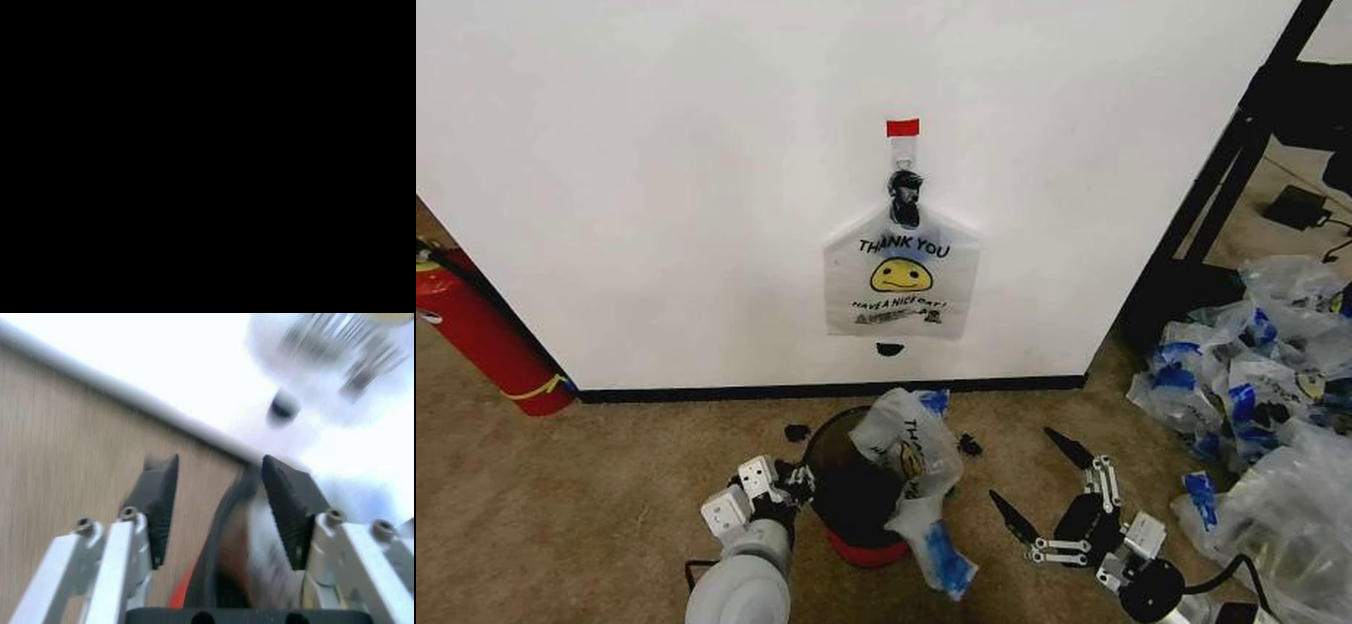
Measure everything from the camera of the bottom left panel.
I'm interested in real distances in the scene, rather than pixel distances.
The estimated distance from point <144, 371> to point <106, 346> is 85 millimetres.
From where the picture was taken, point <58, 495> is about 385 millimetres away.
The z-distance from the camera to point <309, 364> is 400 millimetres.
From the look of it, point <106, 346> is 445 millimetres from the camera.
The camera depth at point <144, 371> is 469 millimetres.
